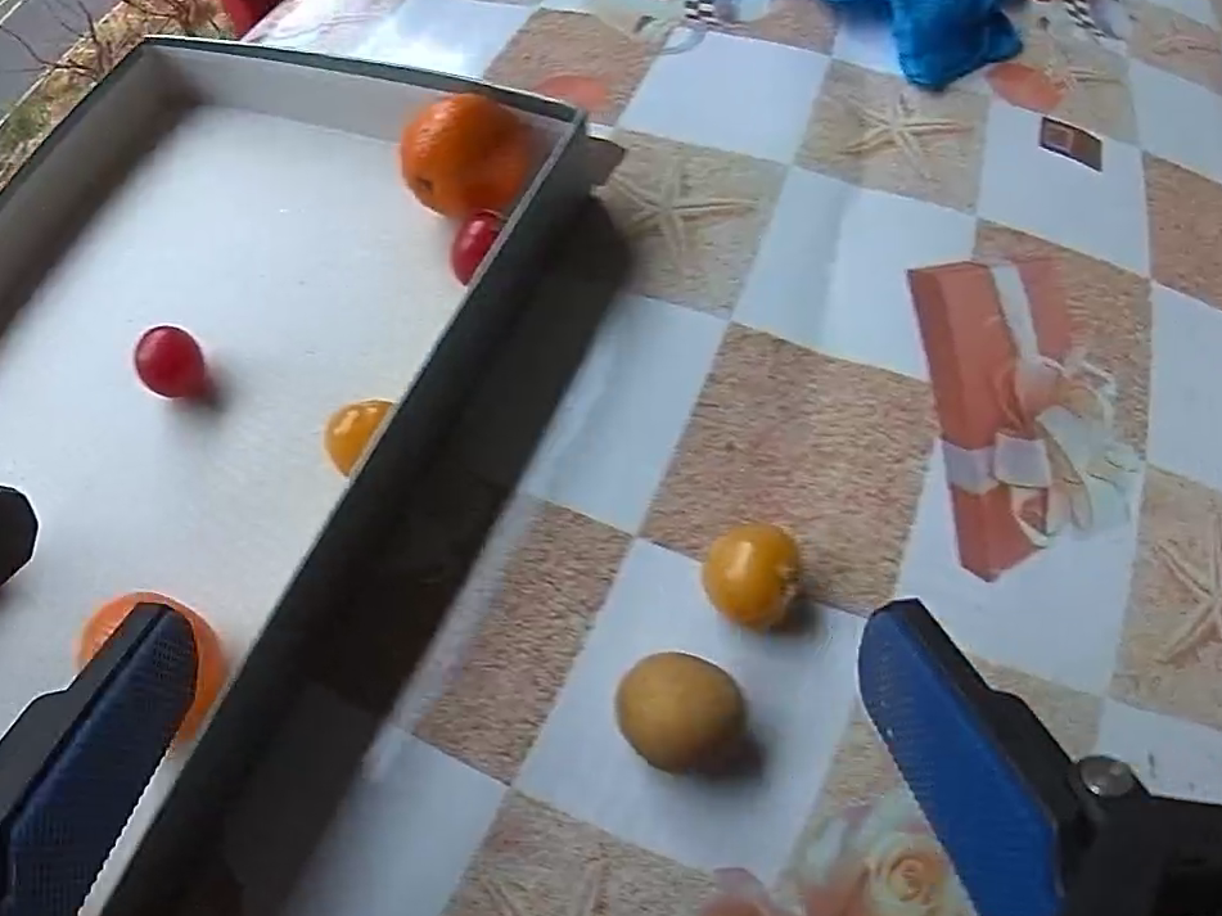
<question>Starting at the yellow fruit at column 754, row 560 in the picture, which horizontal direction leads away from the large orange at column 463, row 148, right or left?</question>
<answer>right</answer>
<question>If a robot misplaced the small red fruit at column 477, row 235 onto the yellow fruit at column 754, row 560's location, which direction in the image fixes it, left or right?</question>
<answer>left</answer>
